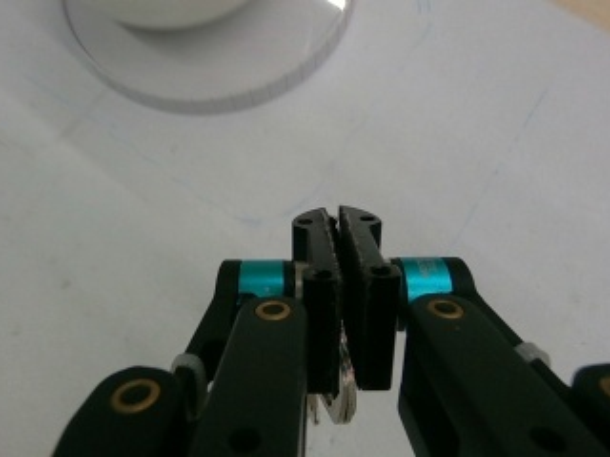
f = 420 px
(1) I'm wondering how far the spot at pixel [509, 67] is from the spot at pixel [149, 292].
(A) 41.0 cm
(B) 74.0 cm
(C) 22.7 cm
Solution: C
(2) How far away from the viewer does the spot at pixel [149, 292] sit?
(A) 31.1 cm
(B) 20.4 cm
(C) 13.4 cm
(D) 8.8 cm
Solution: B
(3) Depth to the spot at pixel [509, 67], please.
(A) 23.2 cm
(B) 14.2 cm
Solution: A
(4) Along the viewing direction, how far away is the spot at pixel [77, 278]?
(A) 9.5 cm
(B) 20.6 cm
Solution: B
